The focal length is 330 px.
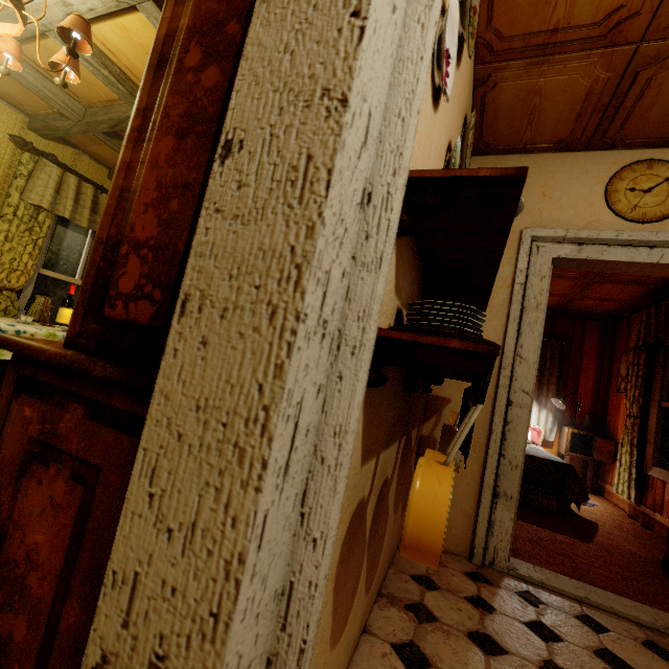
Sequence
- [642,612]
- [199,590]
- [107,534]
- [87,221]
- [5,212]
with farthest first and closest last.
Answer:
1. [87,221]
2. [5,212]
3. [642,612]
4. [107,534]
5. [199,590]

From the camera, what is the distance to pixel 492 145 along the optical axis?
2.52 m

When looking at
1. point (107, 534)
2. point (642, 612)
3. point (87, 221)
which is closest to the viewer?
point (107, 534)

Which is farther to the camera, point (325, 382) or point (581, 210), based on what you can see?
point (581, 210)

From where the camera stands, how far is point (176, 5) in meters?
0.83

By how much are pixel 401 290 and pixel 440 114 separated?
2.28ft

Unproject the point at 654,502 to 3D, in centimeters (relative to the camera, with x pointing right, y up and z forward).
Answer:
(366, -192, 382)

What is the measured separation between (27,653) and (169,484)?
53 cm

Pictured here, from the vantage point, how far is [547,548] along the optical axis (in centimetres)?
267

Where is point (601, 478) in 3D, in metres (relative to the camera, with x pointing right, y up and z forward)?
(4.17, -2.25, 5.23)

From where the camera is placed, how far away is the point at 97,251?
771mm

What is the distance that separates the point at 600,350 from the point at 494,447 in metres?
4.90

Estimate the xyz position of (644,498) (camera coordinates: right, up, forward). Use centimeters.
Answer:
(373, -197, 403)

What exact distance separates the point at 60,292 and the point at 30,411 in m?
4.21

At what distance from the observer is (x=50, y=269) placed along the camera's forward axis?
386 cm

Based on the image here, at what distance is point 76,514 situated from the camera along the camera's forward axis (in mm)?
640

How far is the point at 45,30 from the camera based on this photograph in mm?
2184

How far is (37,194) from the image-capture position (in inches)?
135

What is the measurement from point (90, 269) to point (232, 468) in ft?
2.05

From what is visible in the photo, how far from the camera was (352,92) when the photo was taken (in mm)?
493

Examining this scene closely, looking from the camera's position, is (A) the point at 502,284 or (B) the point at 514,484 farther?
(A) the point at 502,284

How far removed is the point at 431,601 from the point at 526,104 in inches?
115

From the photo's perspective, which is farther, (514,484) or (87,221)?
(87,221)
